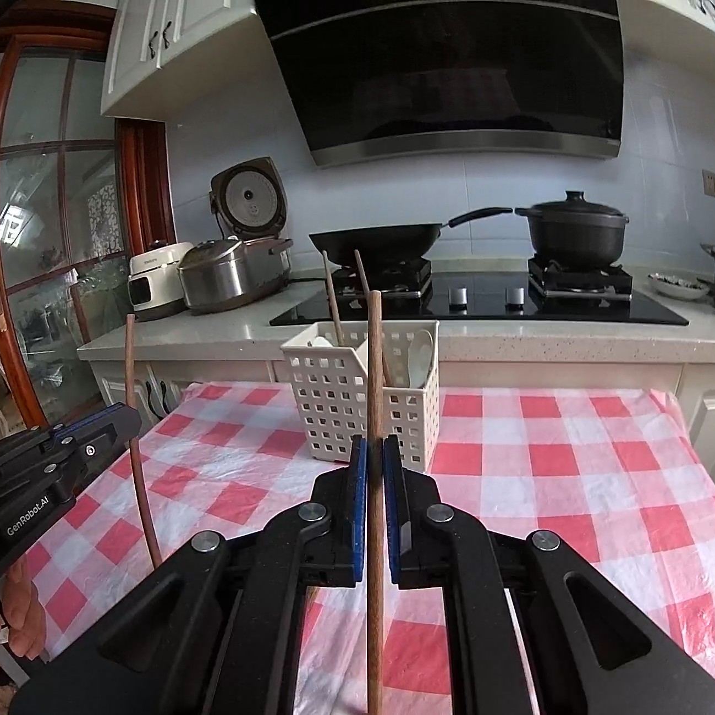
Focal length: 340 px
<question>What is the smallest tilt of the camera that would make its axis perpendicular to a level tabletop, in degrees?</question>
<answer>68 deg</answer>
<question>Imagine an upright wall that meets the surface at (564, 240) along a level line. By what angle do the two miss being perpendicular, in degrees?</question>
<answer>78 deg</answer>
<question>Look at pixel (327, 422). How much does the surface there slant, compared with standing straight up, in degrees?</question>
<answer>1 deg</answer>
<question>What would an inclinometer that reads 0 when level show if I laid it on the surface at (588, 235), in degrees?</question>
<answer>77 deg</answer>
